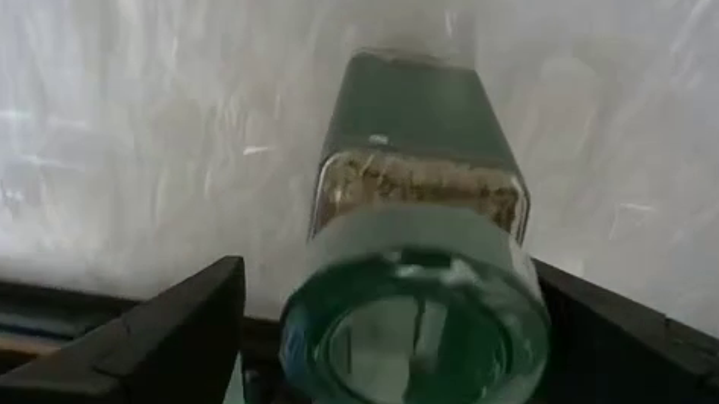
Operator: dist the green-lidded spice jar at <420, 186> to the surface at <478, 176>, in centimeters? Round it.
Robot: around 1 centimeter
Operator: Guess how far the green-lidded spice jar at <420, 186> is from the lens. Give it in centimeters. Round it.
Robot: around 10 centimeters
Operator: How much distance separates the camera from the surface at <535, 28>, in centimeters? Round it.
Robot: around 16 centimeters
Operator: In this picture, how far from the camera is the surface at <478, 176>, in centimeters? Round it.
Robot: around 10 centimeters
